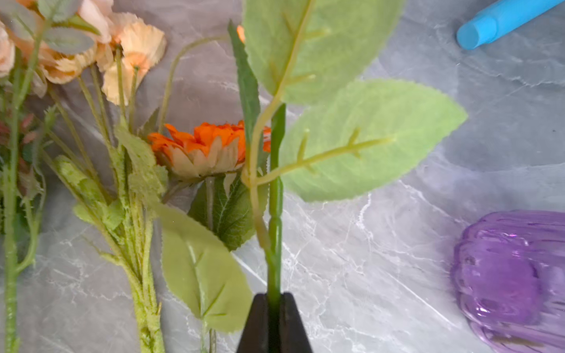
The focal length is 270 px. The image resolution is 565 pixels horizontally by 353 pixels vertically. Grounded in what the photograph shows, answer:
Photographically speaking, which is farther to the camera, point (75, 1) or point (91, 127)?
point (91, 127)

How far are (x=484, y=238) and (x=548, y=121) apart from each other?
0.530 ft

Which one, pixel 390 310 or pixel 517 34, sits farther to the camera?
pixel 517 34

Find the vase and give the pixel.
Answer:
(561, 293)

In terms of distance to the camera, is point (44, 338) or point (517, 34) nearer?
point (44, 338)

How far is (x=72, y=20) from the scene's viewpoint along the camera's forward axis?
0.629ft

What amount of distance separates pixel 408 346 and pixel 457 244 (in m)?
0.09

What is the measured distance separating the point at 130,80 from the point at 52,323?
0.627 ft

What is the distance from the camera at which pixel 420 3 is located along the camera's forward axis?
0.924ft

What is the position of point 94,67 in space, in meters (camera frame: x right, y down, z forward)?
(-0.173, -0.094, 0.233)

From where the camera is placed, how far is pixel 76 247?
215 mm

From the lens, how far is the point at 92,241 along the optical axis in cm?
21.7

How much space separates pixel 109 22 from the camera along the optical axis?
208 millimetres

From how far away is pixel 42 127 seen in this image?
197mm

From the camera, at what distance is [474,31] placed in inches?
10.06

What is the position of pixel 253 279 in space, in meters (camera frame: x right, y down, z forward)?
(-0.024, 0.077, 0.221)

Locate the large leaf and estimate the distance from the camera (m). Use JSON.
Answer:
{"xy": [327, 6], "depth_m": 0.062}

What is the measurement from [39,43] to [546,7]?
0.46 metres

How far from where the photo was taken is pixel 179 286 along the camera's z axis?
176 mm
